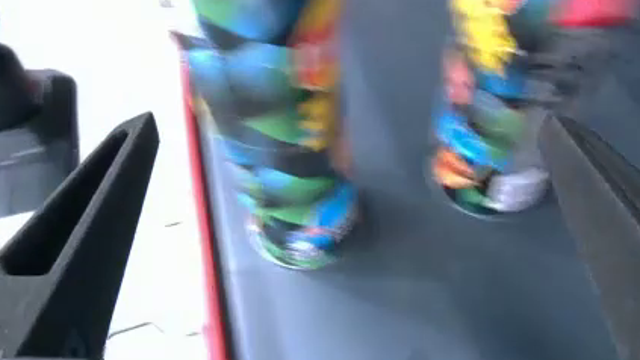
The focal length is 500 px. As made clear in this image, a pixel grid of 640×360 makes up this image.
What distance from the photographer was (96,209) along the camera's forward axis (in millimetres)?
89

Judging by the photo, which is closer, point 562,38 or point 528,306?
point 562,38

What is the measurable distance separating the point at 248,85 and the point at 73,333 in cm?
9.7

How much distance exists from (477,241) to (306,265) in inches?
3.88

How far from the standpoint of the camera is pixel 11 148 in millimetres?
521

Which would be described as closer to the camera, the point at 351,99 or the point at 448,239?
the point at 448,239

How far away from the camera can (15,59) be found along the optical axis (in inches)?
20.07

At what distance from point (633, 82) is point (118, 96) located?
50.9cm

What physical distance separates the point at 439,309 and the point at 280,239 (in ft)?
0.304

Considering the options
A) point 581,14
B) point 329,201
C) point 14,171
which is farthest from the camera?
point 14,171

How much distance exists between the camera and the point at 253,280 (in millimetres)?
293

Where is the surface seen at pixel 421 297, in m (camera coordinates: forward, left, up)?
(0.274, -0.055, -0.063)

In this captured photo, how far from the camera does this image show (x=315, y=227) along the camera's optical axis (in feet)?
0.814

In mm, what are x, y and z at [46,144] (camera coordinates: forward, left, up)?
(529, 300, 39)

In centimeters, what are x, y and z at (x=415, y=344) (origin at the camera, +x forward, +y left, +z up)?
(26.2, -4.9, -8.4)

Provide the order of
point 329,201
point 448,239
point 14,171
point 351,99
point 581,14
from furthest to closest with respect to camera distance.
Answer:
point 14,171 → point 351,99 → point 448,239 → point 329,201 → point 581,14

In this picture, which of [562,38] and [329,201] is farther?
[329,201]

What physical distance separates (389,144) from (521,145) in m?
0.113

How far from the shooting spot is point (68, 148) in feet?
1.739

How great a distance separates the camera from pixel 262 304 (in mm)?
285

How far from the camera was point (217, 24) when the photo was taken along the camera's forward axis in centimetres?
13.8

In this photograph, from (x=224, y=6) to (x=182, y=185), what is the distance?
0.740ft

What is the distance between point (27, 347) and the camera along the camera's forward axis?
68mm
